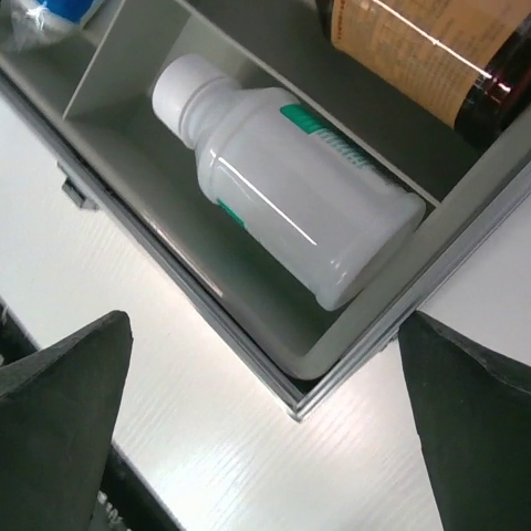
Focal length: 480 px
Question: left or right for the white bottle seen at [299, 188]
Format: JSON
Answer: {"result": "right"}

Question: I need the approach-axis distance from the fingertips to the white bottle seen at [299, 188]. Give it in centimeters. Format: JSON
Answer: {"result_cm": 2.6}

